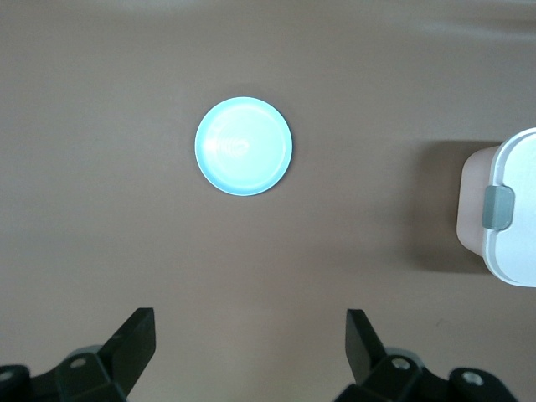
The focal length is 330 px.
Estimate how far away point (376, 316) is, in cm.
66.0
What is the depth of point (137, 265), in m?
0.672
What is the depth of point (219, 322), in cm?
67.8
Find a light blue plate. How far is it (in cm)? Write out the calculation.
Position in the image: (244, 146)
Opposite edges: (194, 146), (292, 146)
Span in the image = 292 - 194 = 98 px
Real span ≈ 18.8 cm
Depth = focal length × real span / span in the image = 330 × 18.8 / 98 = 63.3 cm
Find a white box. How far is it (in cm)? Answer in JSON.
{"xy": [513, 219], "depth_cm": 47.3}
